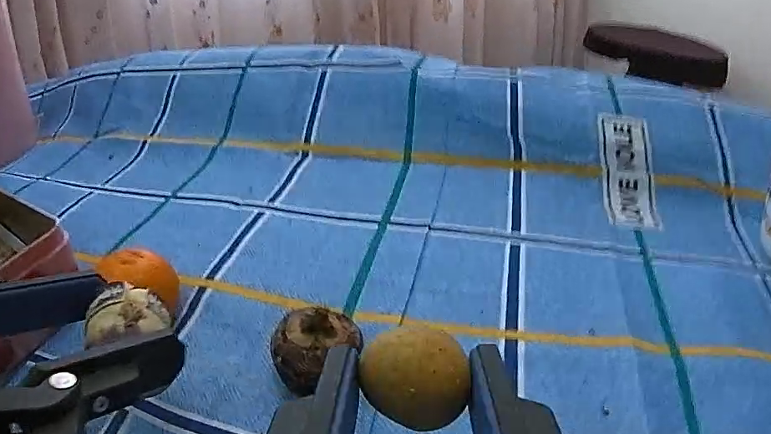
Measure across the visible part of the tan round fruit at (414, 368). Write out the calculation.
Real span ≈ 2.3 cm
Edges: (414, 327), (414, 429)
Apparent span = 429 - 327 = 102 px
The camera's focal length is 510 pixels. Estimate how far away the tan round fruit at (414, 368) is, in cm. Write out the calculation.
Depth = focal length × real span / apparent span = 510 × 2.3 / 102 = 11.5 cm
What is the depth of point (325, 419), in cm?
9.1
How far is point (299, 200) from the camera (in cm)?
32.5
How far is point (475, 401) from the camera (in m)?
0.103
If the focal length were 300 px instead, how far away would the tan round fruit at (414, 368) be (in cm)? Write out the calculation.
Depth = focal length × real span / apparent span = 300 × 2.3 / 102 = 6.8 cm
